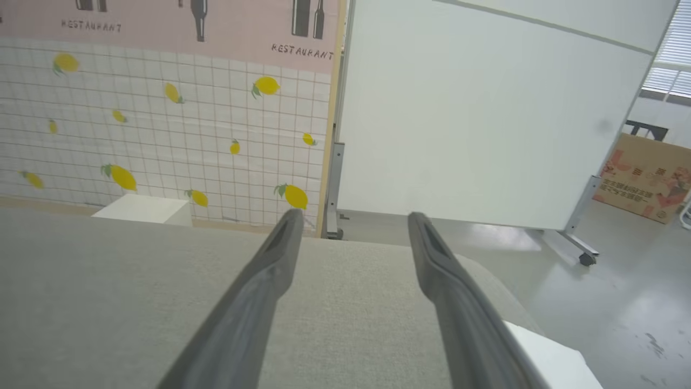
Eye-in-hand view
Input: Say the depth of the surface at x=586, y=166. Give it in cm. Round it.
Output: 111 cm
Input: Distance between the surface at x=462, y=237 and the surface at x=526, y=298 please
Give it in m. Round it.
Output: 0.35 m
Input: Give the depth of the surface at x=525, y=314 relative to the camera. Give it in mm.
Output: 380 mm
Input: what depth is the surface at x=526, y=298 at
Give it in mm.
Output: 931 mm
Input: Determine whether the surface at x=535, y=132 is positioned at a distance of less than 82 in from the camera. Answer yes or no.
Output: yes
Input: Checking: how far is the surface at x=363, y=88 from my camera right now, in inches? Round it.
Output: 37 in
